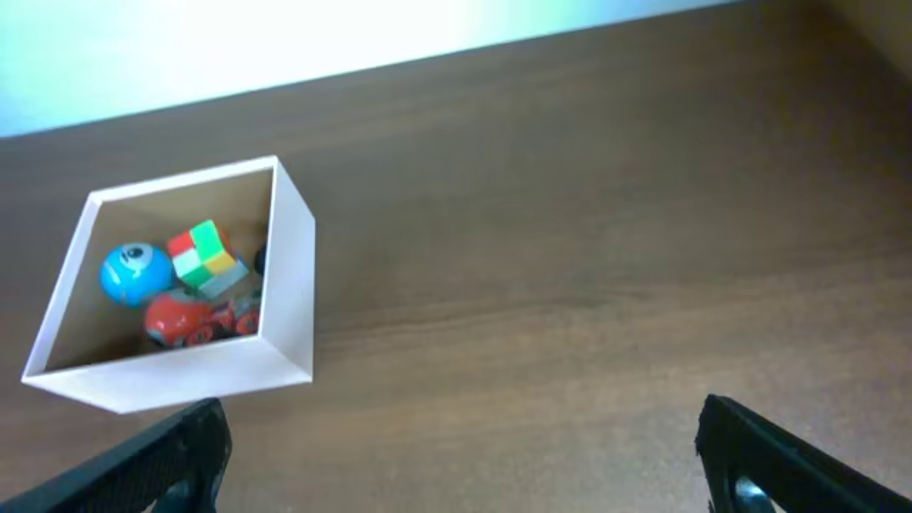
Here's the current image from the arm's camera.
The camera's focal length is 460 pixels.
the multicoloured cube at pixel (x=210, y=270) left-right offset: left 241mm
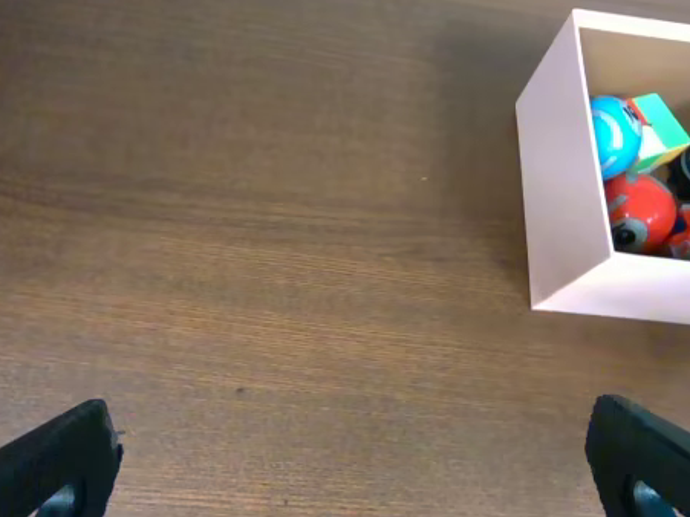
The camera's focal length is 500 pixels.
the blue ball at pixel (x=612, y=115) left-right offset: right 170mm
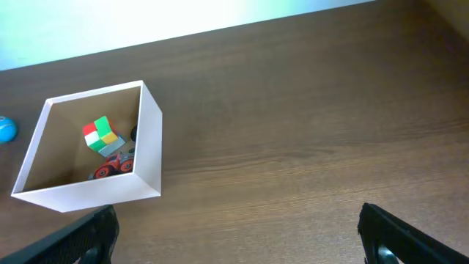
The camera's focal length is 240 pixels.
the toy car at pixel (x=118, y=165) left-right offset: left 198mm
